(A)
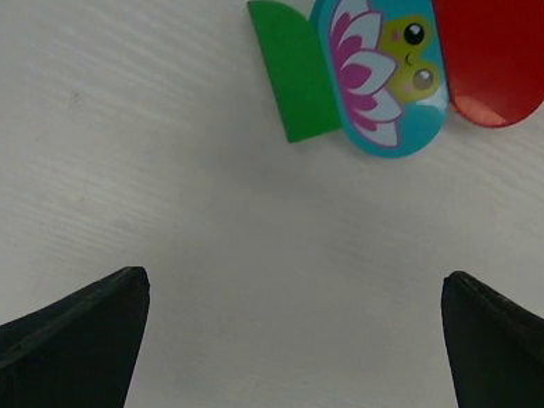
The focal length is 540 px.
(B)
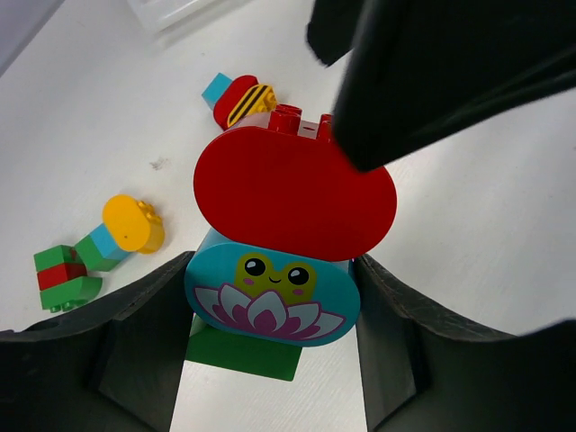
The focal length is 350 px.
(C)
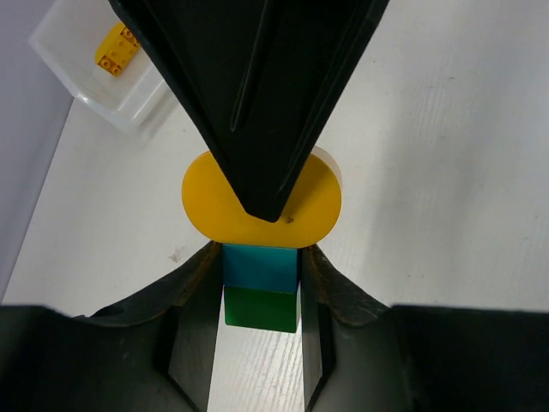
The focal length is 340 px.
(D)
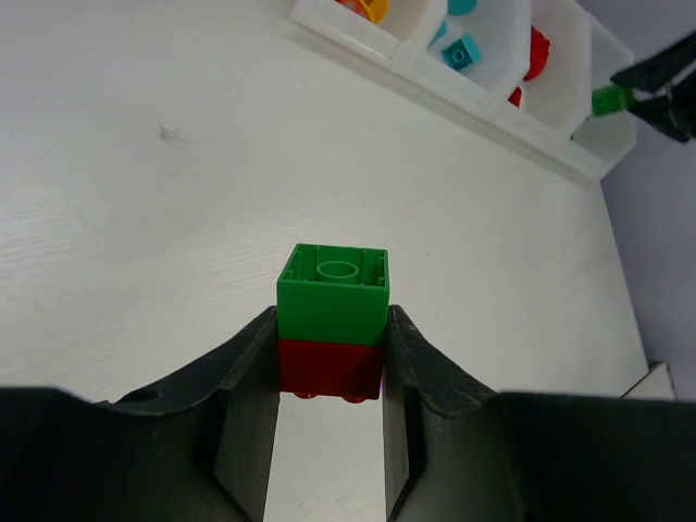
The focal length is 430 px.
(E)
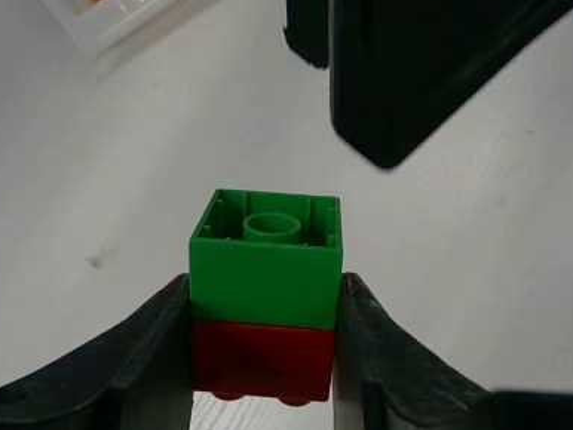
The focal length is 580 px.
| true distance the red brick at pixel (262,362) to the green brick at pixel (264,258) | 2.5 cm |
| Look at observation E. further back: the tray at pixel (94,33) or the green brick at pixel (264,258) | the tray |
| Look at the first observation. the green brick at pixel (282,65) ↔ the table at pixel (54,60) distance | 8.7 cm |
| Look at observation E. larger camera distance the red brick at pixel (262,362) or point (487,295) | point (487,295) |
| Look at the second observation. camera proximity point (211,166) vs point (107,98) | point (211,166) |
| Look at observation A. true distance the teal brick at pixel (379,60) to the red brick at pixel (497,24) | 4.0 cm |
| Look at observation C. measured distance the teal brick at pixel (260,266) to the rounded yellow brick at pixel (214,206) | 3.0 cm |
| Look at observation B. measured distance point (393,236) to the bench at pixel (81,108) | 38.6 cm |
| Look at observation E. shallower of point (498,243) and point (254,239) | point (254,239) |
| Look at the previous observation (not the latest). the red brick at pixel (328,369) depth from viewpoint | 12.8 cm |
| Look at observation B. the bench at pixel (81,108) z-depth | 41.5 cm |
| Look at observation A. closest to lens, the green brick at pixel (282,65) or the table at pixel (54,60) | the green brick |
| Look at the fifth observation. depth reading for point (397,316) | 35.6 cm |
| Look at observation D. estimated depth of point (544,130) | 50.8 cm |
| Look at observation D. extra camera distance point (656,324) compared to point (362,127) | 26.7 cm |
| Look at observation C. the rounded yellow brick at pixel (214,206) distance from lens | 12.9 cm |
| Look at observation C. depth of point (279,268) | 13.5 cm |
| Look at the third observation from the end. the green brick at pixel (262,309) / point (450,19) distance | 30.0 cm |
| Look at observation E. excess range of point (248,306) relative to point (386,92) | 3.5 cm |
